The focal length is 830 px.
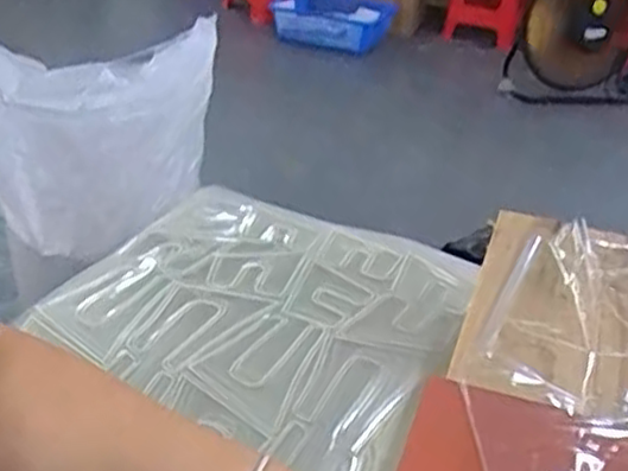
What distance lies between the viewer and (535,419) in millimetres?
615

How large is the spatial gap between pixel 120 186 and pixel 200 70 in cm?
22.5

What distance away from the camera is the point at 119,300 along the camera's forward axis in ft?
3.096

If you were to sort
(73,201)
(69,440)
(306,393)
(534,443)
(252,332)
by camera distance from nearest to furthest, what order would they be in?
(69,440) → (534,443) → (306,393) → (252,332) → (73,201)

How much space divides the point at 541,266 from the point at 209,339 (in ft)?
1.163

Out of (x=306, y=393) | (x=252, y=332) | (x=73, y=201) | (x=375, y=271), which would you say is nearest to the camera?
(x=306, y=393)

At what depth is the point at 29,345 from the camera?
0.448 m

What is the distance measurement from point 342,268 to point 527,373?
0.385m

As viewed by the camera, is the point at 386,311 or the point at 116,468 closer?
the point at 116,468

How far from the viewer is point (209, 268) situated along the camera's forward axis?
1021 millimetres

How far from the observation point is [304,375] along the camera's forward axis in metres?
0.844

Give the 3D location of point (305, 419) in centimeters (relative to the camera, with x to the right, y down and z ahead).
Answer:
(-0.8, 17.5, 78.4)

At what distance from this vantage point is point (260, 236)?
108.8cm

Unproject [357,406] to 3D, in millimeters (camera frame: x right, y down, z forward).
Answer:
(43, 167, 807)

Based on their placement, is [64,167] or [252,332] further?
[64,167]

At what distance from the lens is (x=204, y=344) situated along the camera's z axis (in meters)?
0.880

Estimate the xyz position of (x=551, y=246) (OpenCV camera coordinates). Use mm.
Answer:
(239, 11, 835)

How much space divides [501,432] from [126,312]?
486 mm

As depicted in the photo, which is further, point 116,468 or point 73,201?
point 73,201

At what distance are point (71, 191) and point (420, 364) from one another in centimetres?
70.3

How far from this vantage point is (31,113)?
131.9 cm

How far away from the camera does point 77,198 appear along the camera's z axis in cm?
130.7

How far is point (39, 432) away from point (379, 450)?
0.389 metres
